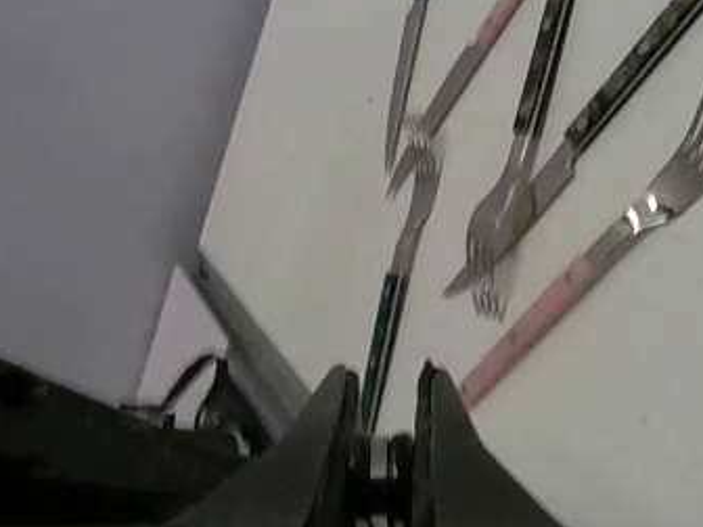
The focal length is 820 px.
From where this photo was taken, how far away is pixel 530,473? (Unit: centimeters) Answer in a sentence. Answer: The range from the camera to pixel 530,473 is 39.0 cm.
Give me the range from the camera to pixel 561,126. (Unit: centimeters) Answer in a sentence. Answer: Pixel 561,126 has a depth from the camera of 41.3 cm.
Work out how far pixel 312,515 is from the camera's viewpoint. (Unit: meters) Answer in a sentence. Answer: Along the camera's viewing axis, pixel 312,515 is 0.080 m out.
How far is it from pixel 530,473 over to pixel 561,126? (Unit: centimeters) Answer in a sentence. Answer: distance from pixel 530,473 to pixel 561,126 is roughly 17.5 cm
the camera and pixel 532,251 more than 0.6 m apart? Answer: No
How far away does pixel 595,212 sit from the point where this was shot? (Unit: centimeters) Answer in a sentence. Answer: The camera is separated from pixel 595,212 by 38.3 cm.
